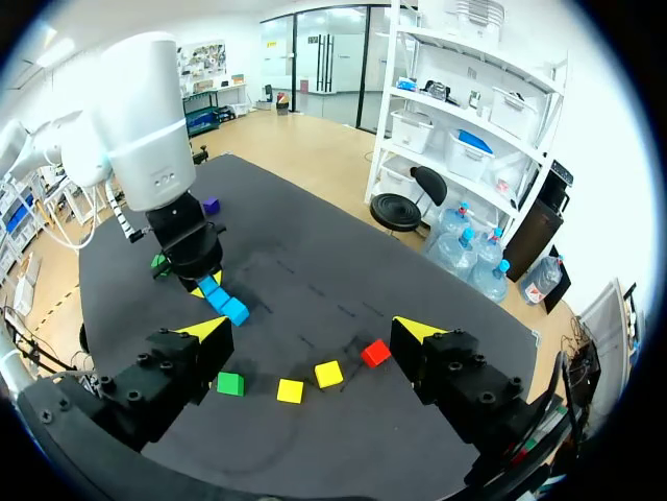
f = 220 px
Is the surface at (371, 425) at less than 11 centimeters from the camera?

nope

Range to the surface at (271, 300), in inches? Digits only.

14.3

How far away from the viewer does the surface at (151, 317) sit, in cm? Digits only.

30.8

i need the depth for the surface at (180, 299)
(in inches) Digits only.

13.6

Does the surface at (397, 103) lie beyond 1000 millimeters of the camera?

yep

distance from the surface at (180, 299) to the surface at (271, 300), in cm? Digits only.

17.8

